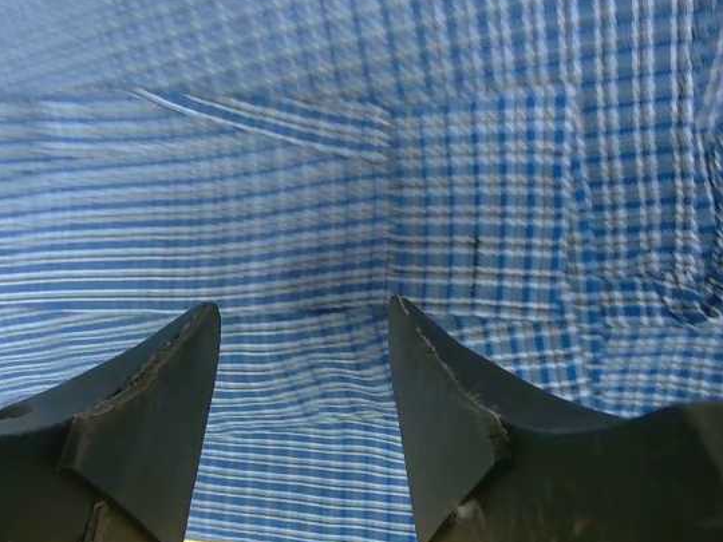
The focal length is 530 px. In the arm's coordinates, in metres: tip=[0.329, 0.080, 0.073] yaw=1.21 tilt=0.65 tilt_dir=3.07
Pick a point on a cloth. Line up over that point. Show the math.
Cloth: pixel (58, 210)
Going straight down, the gripper lands at: (328, 274)
Gap right in the picture ≈ -0.099 m
Gap up in the picture ≈ 0.021 m
Picture right, in the arm's axes = (cos(yaw), sin(yaw)) = (cos(1.21), sin(1.21)) = (0.353, 0.936)
Picture up, in the arm's axes = (-sin(yaw), cos(yaw)) = (-0.936, 0.353)
Move = gap right · picture right + gap up · picture up = -0.099 · (0.353, 0.936) + 0.021 · (-0.936, 0.353) = (-0.055, -0.085) m
Target = tip + move = (0.329, 0.080) + (-0.055, -0.085) = (0.274, -0.005) m
Length of the move = √((-0.055)² + (-0.085)²) = 0.101 m
Lined up before moving (within 0.02 m)? 0.101 ≥ 0.02, so no
